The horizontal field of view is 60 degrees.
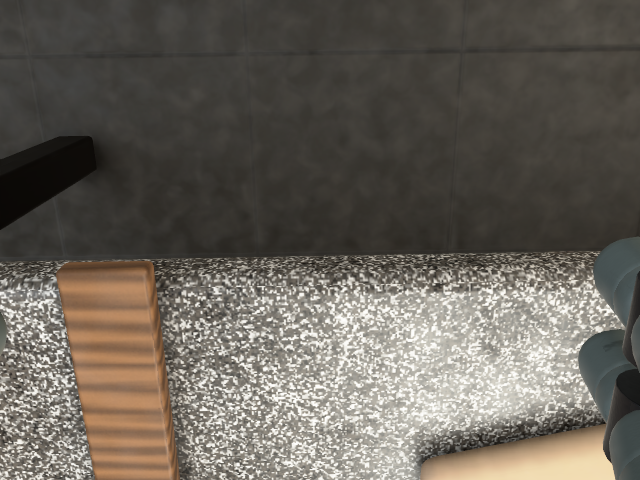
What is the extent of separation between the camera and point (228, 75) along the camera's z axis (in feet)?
3.417

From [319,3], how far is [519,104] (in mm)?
425

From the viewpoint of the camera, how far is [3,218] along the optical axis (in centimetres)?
75.7

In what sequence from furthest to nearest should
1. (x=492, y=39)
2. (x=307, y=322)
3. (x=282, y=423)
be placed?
(x=492, y=39) > (x=282, y=423) > (x=307, y=322)

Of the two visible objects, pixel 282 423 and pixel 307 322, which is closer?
pixel 307 322

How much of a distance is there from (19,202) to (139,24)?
411mm

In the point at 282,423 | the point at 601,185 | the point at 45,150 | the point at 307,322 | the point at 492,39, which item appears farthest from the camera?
the point at 601,185

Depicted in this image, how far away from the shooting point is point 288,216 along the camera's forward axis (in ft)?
3.737

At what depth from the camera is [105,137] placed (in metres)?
1.077

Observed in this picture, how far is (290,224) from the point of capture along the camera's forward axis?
45.08 inches

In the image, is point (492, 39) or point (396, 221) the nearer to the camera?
point (492, 39)

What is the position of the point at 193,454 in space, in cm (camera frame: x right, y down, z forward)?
(-9.8, 16.6, 42.8)

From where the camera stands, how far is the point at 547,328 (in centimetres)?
39.6

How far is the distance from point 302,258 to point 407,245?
2.563 ft

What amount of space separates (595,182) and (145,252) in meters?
0.935

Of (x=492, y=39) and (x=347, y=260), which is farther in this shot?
(x=492, y=39)

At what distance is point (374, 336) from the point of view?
15.57 inches

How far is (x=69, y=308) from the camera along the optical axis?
36.4 cm

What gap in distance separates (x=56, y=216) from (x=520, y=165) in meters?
0.944

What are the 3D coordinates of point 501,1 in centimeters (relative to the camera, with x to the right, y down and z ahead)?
(32.9, -43.2, 100.6)

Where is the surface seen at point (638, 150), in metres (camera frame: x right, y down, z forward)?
(0.634, -0.178, 1.105)

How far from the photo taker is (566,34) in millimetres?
1027

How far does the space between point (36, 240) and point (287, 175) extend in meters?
0.538
